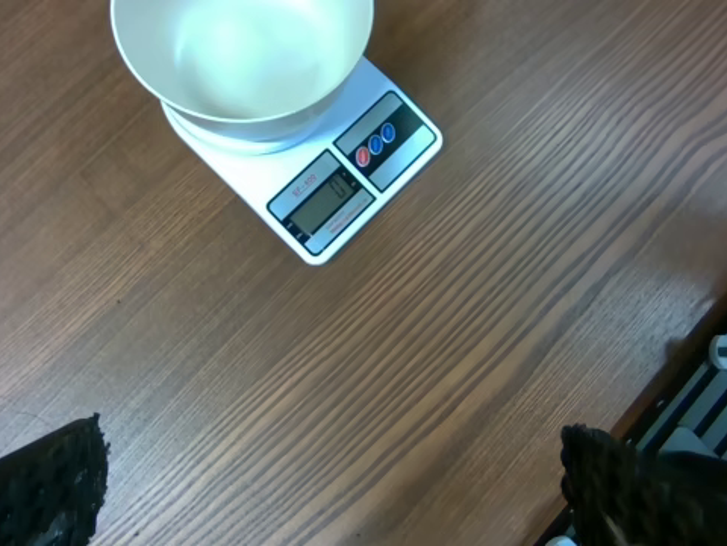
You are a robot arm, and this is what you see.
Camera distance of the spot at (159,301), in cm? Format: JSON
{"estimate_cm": 37.1}
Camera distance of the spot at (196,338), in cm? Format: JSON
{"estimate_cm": 36.9}
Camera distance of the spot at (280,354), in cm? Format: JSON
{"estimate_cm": 37.3}
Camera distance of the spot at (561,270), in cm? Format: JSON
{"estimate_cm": 40.5}
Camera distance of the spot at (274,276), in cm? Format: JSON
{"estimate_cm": 38.2}
